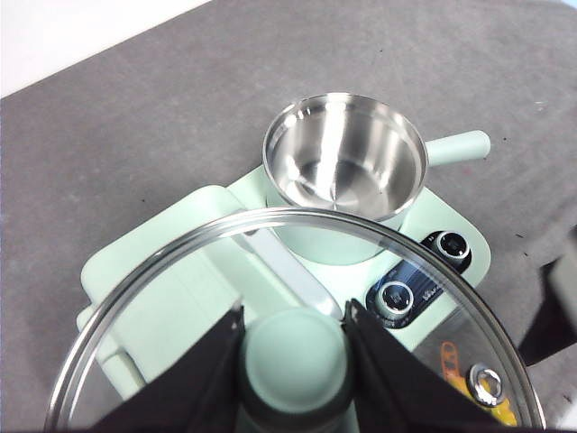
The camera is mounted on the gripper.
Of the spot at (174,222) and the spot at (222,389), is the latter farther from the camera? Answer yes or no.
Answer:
no
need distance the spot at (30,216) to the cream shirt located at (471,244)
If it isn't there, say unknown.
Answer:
unknown
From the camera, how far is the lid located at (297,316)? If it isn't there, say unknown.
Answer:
about 10.6 cm
